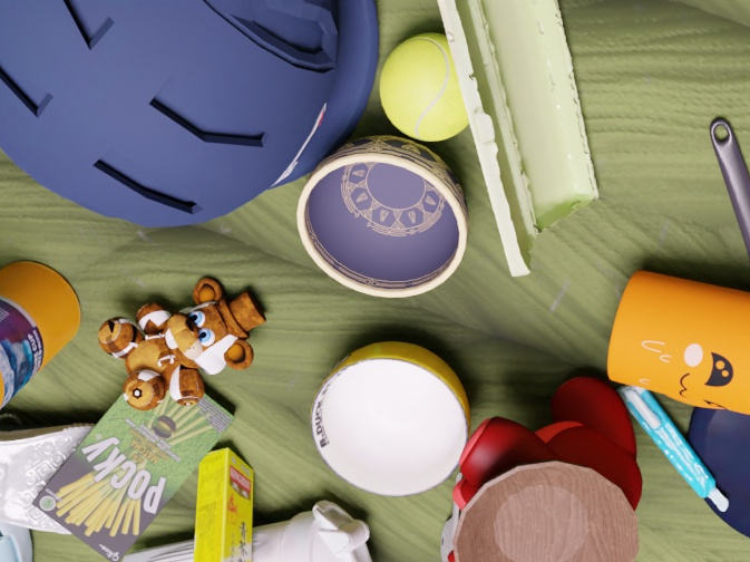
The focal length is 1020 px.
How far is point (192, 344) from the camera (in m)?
0.729
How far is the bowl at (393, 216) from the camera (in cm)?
68.6
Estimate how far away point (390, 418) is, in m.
0.731
